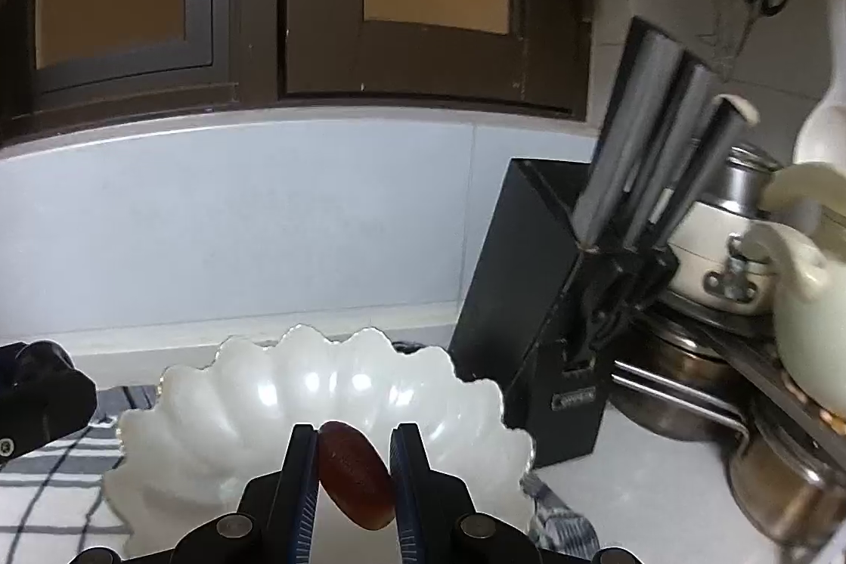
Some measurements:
* **gripper opening for the oblong dark red fruit:** 2 centimeters
* **the white scalloped bowl or the oblong dark red fruit farther away:** the white scalloped bowl
